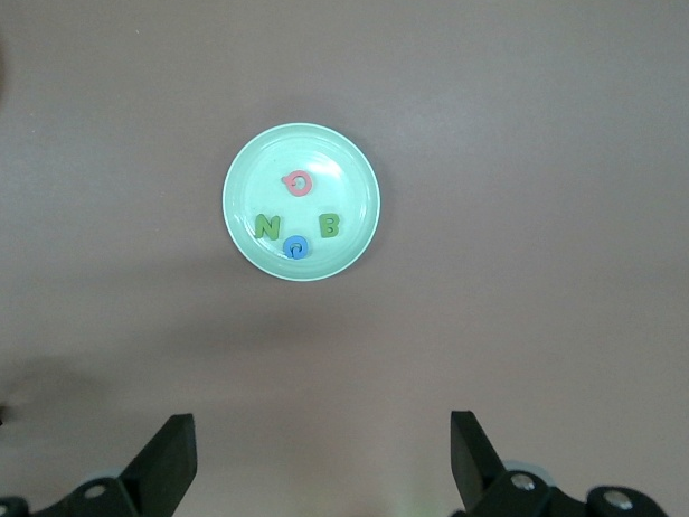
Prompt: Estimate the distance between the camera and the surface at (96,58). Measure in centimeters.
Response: approximately 54 cm

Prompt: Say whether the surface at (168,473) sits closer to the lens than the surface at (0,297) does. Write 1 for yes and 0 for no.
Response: 1

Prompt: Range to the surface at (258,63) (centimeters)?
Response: approximately 54 cm

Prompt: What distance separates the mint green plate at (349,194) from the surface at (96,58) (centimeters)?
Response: approximately 36 cm

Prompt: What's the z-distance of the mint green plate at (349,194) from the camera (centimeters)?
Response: approximately 57 cm

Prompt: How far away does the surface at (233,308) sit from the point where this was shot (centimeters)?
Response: approximately 60 cm

